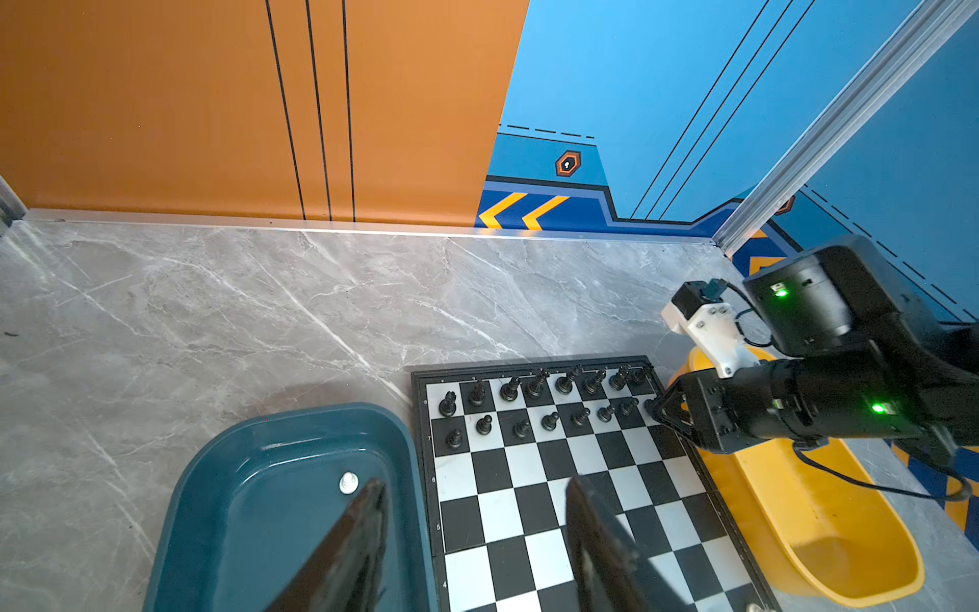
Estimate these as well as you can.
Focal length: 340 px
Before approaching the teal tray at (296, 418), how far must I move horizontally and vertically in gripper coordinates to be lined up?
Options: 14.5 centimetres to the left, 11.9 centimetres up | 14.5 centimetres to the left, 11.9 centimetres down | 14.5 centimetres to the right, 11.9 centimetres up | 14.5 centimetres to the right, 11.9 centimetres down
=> 14.5 centimetres to the left, 11.9 centimetres down
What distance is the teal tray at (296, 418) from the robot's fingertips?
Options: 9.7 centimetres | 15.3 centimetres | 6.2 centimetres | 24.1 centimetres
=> 24.1 centimetres
